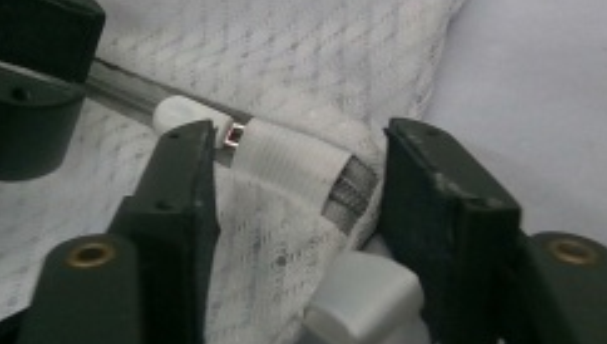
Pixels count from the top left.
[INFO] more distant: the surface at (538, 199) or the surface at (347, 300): The surface at (538, 199)
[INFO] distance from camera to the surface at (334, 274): 8.4 cm
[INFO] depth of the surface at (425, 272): 8.0 cm
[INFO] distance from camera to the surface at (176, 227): 6.8 cm
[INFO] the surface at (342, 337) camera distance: 7.9 cm
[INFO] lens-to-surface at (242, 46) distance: 13.1 cm
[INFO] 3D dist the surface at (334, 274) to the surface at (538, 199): 4.8 cm
